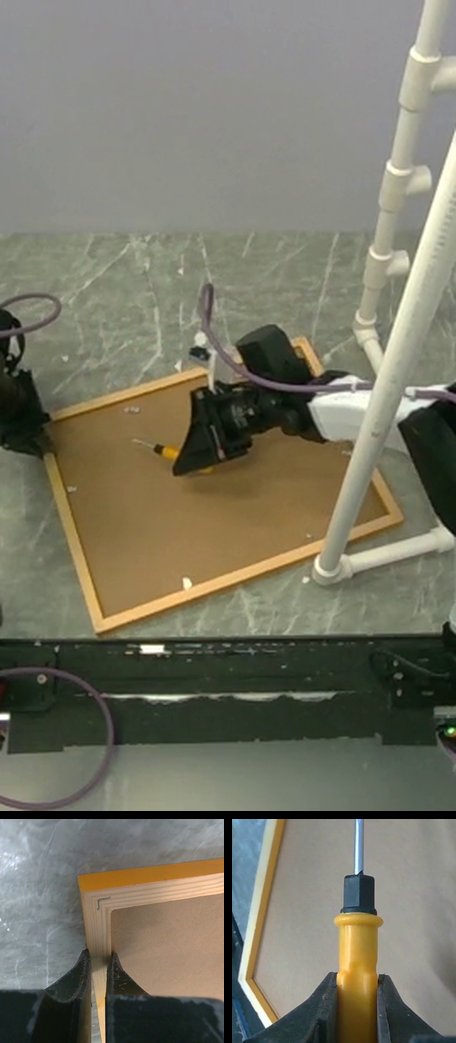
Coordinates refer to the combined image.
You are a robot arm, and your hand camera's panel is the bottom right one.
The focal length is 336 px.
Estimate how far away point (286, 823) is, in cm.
27.3
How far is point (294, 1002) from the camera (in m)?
0.296
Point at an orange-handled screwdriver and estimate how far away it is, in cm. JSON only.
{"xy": [357, 987], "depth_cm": 12.0}
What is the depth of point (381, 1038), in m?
0.078
